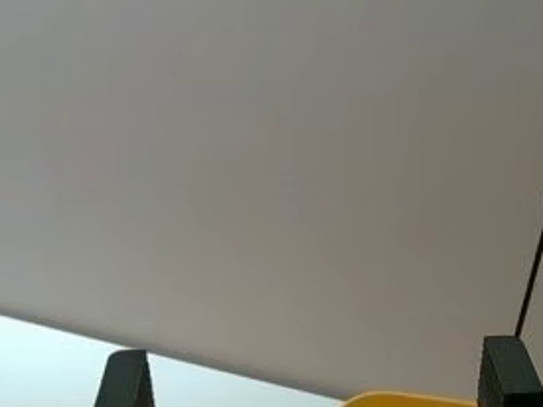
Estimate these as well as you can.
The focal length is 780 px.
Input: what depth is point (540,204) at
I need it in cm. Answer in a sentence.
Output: The estimated depth of point (540,204) from the camera is 50.3 centimetres.
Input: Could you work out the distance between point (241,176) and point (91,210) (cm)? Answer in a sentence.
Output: Measured point to point, point (241,176) and point (91,210) are 12.8 centimetres apart.
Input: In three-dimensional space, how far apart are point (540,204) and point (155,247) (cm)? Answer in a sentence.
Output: The distance from point (540,204) to point (155,247) is 28.3 centimetres.
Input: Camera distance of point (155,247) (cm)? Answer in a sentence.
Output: In camera coordinates, point (155,247) has a depth of 59.8 centimetres.
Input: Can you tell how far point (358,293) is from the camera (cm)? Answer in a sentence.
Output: Point (358,293) lies at roughly 56.8 centimetres from the camera.
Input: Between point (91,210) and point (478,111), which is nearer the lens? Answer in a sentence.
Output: Of point (478,111) and point (91,210), the one in front from the camera's view is point (478,111).
